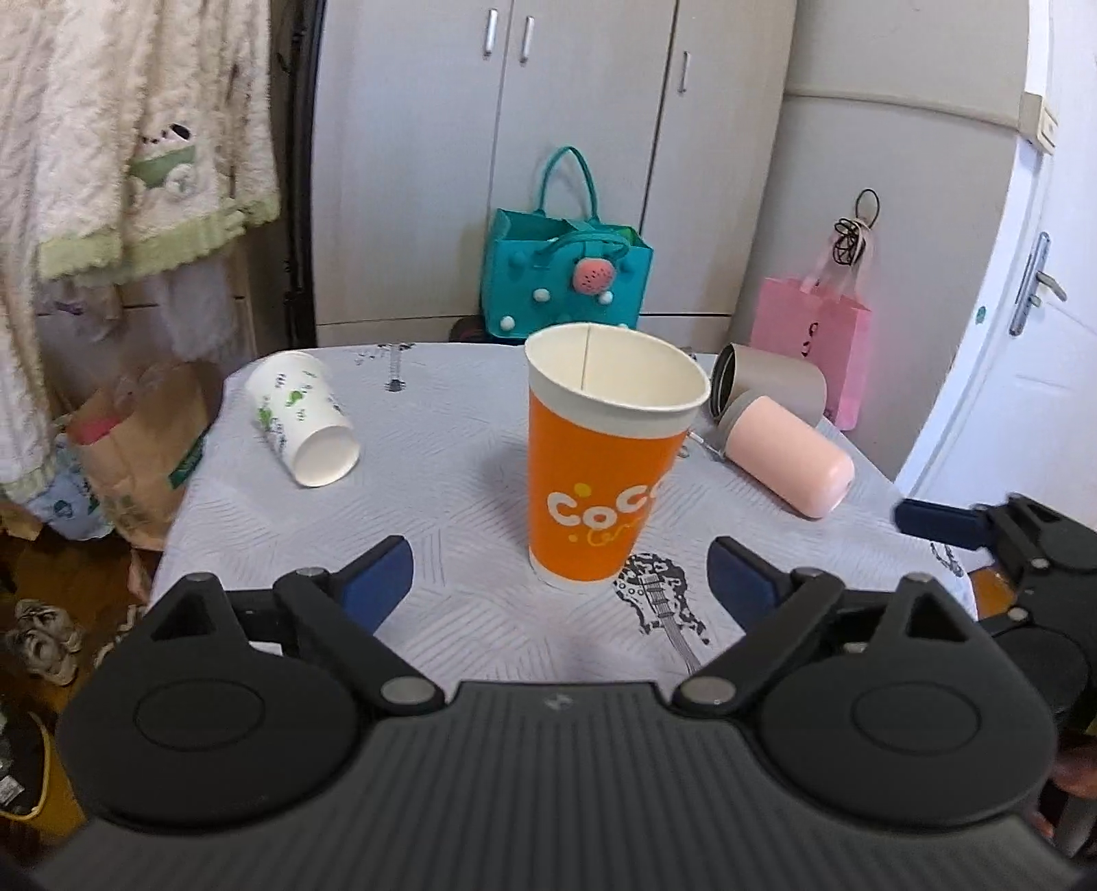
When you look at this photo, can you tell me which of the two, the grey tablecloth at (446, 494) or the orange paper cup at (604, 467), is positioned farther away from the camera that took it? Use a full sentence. From the camera's viewpoint, the farther of the grey tablecloth and the orange paper cup at (604, 467) is the grey tablecloth.
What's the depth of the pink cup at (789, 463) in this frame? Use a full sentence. The scene depth at the pink cup at (789, 463) is 370 millimeters.
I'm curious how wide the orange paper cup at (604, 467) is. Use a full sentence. Width-wise, the orange paper cup at (604, 467) comes in at 74 millimeters.
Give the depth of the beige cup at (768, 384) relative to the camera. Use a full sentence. The scene depth at the beige cup at (768, 384) is 437 millimeters.
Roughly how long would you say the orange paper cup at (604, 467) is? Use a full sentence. The physical length of the orange paper cup at (604, 467) comes to roughly 138 millimeters.
